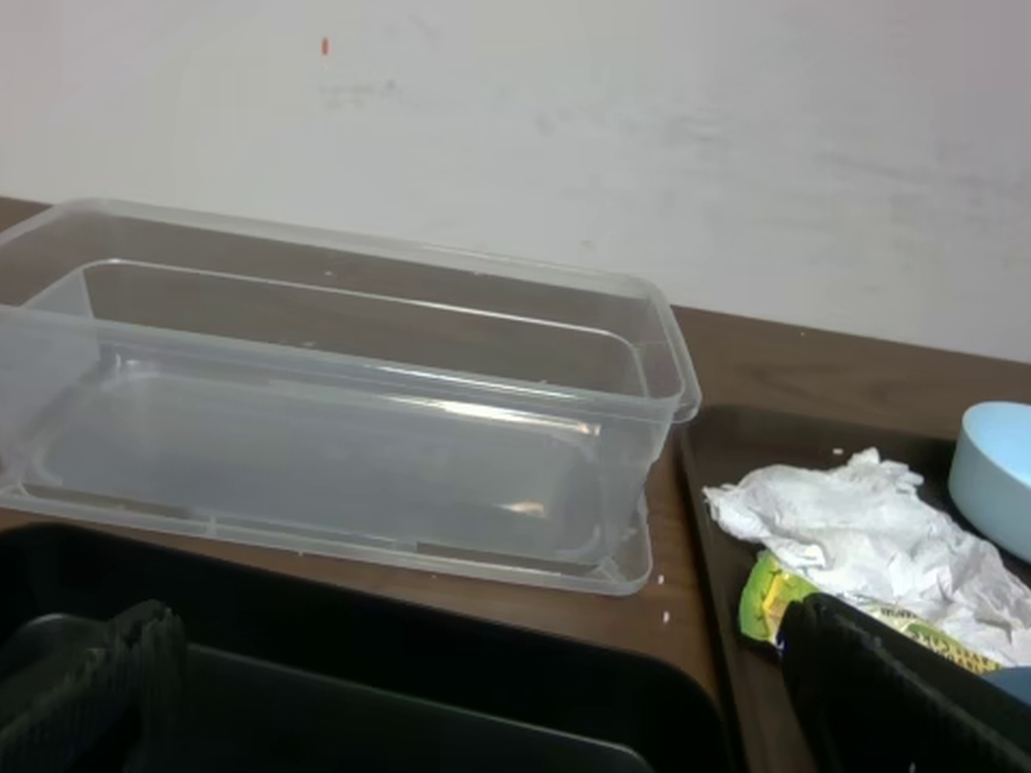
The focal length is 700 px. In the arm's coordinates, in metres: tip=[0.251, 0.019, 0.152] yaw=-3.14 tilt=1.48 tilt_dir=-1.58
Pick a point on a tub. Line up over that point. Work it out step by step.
Tub: pixel (303, 398)
Going straight down, the gripper lands: below the image
Offset right in the image ≈ -0.060 m
Offset up in the image ≈ 0.179 m
Image right, in the arm's axes = (cos(yaw), sin(yaw)) = (cos(-3.14), sin(-3.14)) = (-1.000, -0.002)
Image up, in the arm's axes = (-sin(yaw), cos(yaw)) = (0.002, -1.000)
Move = offset right × image right + offset up × image up = -0.060 × (-1.000, -0.002) + 0.179 × (0.002, -1.000) = (0.060, -0.179) m
Goal = tip + move = (0.251, 0.019) + (0.060, -0.179) = (0.311, -0.160) m
Length of the move = √(0.060² + (-0.179)²) = 0.189 m
Already lined up (within 0.02 m)? 0.189 ≥ 0.02, so no
